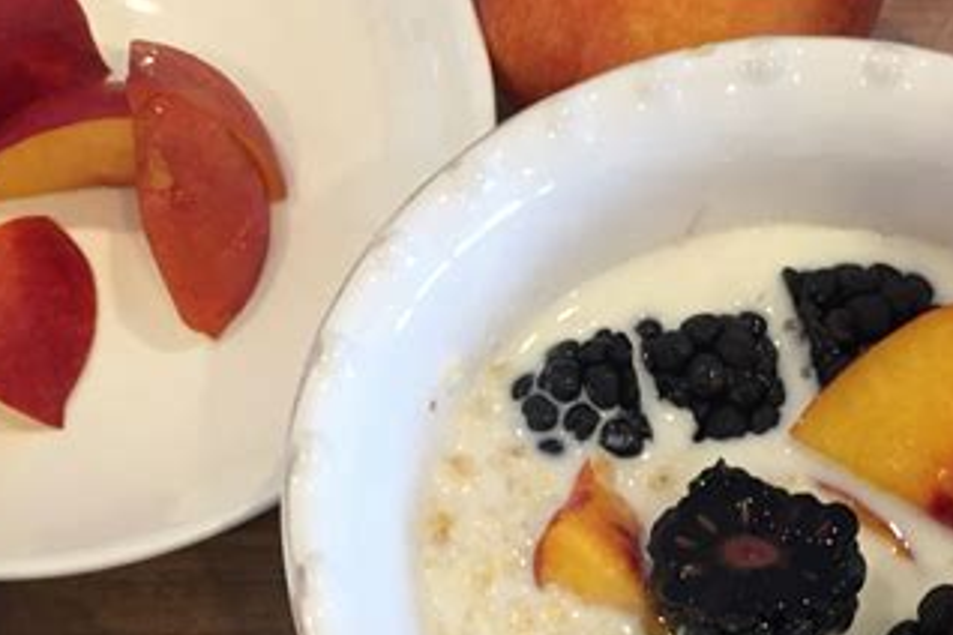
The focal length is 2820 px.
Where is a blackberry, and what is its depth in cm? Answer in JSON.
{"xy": [753, 564], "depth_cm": 36.6}
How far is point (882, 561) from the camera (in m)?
0.383
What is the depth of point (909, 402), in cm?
38.1
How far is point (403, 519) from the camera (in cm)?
38.7
